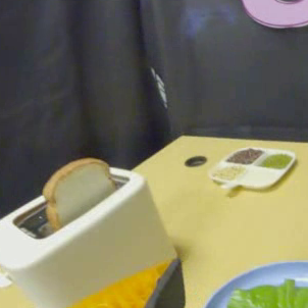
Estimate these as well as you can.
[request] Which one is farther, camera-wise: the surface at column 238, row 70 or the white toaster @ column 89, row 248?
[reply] surface at column 238, row 70
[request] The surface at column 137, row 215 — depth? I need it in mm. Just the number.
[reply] 403
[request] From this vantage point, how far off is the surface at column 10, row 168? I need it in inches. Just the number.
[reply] 33
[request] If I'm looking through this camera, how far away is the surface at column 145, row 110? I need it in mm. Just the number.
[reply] 1104
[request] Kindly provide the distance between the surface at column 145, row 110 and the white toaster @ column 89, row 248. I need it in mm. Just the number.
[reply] 806
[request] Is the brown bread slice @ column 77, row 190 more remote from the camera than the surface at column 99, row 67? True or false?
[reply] false
